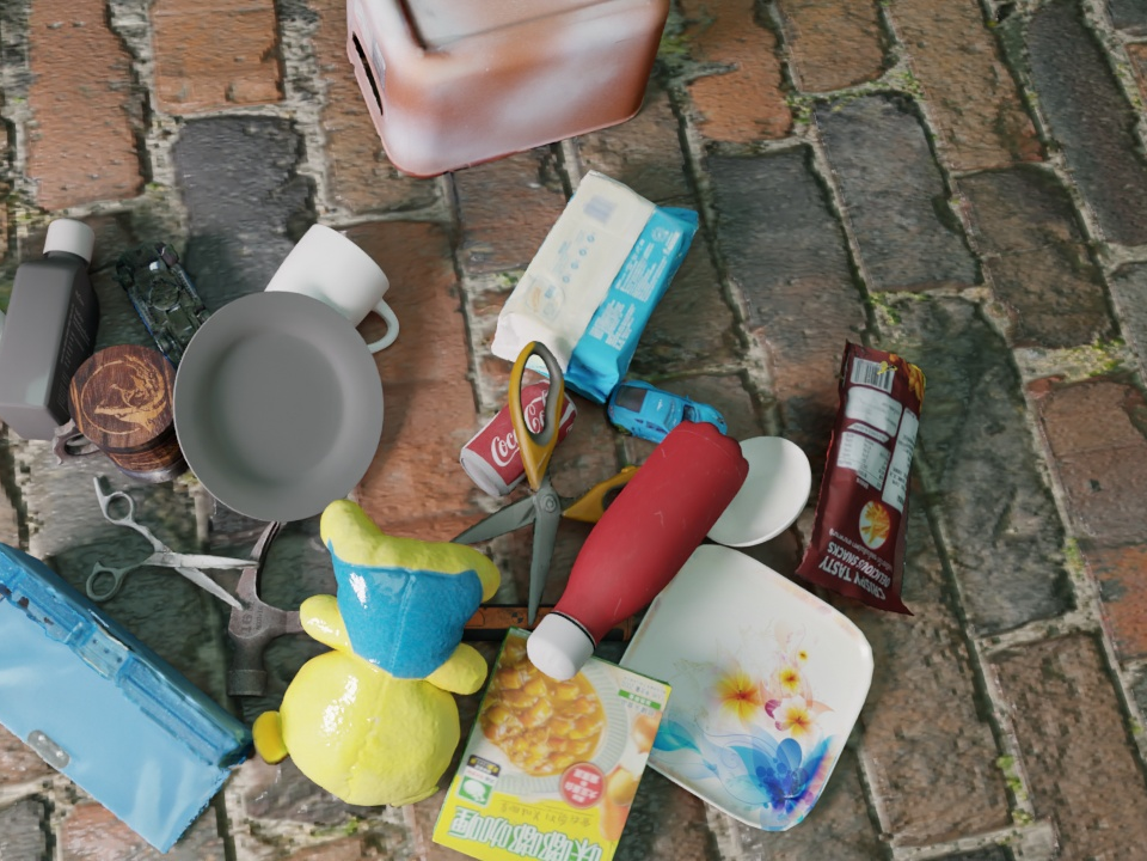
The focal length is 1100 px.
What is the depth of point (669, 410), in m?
0.920
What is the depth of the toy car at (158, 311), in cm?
91.2
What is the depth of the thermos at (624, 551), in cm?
84.2
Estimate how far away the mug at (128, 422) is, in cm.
84.5
